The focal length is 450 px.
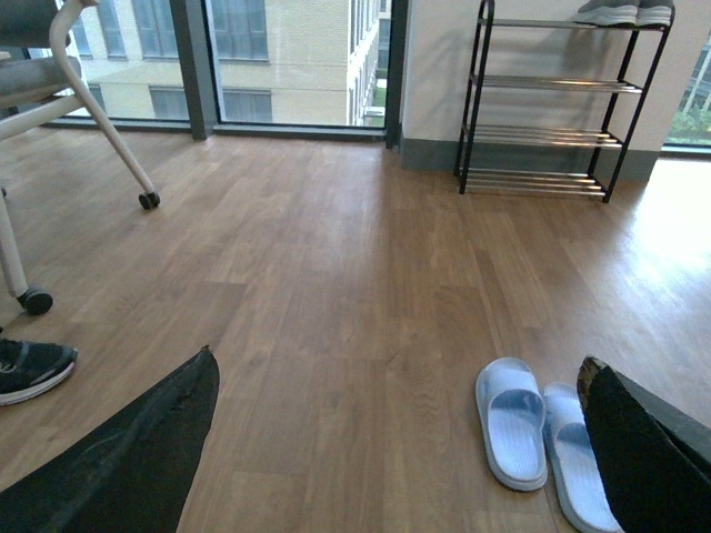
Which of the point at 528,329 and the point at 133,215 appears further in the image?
the point at 133,215

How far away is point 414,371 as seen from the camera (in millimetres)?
782

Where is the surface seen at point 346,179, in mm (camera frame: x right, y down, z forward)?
(-32, -333, 1579)

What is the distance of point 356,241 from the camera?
1189 mm

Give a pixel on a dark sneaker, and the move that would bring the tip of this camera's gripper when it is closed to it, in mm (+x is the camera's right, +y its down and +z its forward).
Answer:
(28, 370), offset (-552, 141, 628)

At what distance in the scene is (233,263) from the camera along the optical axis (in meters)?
1.09

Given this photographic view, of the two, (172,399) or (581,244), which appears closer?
(172,399)

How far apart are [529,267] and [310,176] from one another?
2.813 feet

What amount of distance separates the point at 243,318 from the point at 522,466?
0.57 m

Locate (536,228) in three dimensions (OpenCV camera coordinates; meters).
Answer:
(0.518, -0.128, 1.266)

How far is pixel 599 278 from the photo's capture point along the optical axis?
1040mm

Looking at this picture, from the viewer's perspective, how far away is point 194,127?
1.93 meters

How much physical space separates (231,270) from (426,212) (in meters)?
0.61

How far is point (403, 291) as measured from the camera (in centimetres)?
98.5

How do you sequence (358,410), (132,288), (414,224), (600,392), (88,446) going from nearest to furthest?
(88,446)
(600,392)
(358,410)
(132,288)
(414,224)

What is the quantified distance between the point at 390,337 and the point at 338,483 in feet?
1.03

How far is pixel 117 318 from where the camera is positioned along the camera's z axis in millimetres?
899

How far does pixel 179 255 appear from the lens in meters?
1.12
